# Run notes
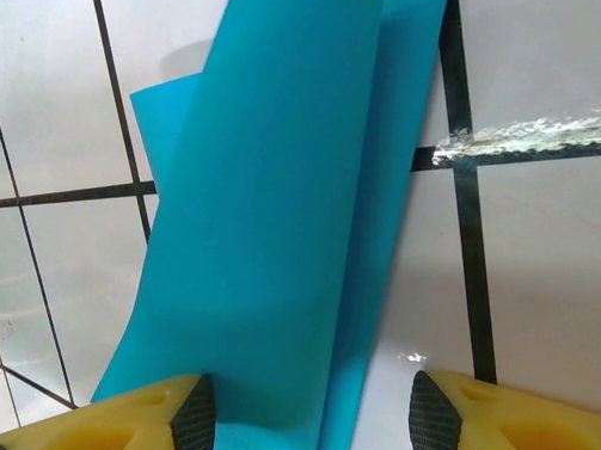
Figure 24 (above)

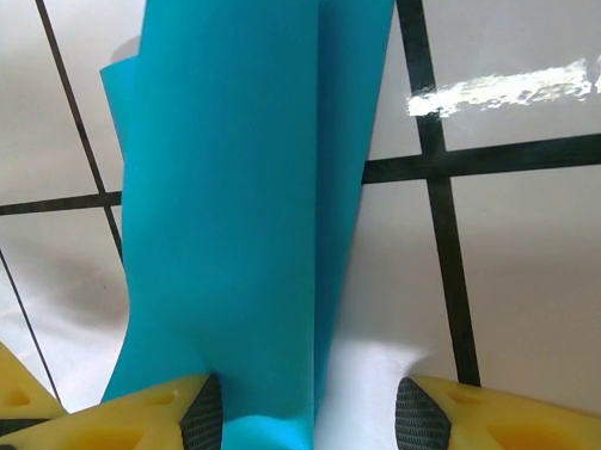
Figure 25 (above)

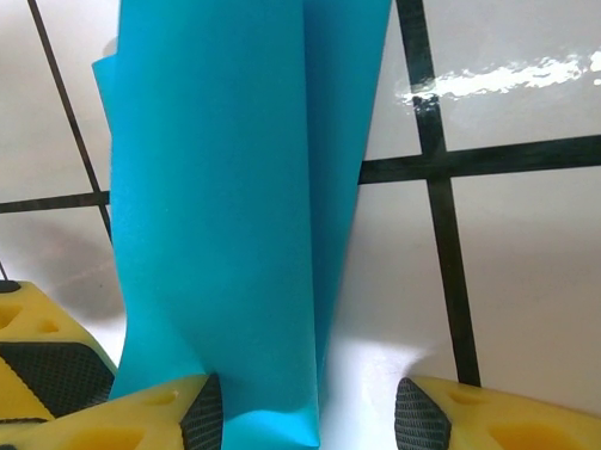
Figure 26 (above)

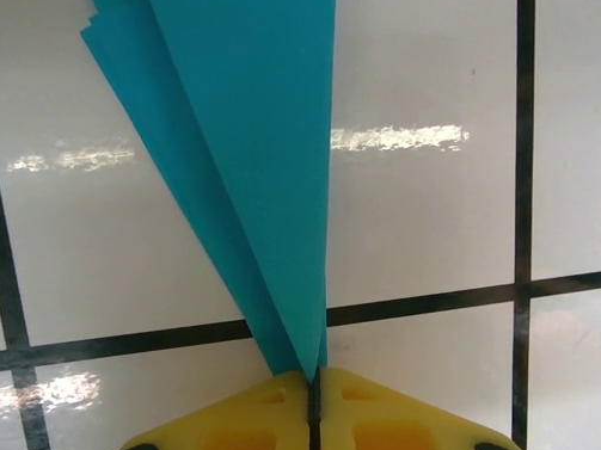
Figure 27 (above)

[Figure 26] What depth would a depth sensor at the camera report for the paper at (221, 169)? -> The photo places the paper at (221, 169) at a depth of 6.7 cm.
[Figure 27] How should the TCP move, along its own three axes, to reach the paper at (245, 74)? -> The three-part move needed to put the fingertips on the paper at (245, 74) is 1.2 cm left, 5.9 cm up and 1.3 cm forward.
